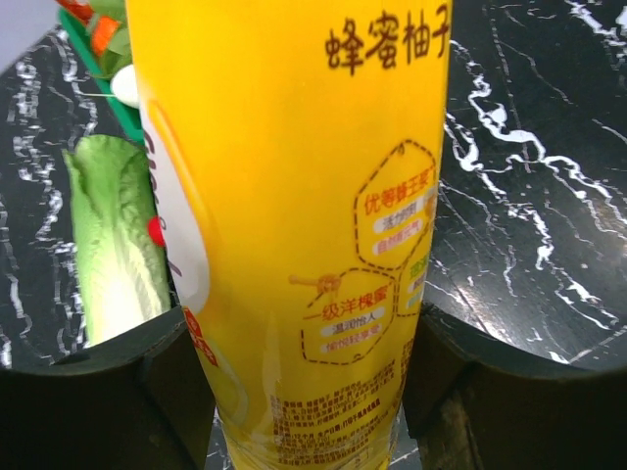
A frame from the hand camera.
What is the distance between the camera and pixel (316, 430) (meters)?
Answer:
0.090 m
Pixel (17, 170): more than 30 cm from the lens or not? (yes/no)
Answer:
yes
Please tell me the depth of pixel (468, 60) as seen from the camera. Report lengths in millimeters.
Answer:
365 mm
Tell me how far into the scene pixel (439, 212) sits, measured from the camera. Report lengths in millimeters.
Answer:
344 mm
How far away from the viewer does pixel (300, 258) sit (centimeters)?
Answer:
6.6 cm
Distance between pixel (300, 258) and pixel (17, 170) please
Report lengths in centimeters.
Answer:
61.2 cm
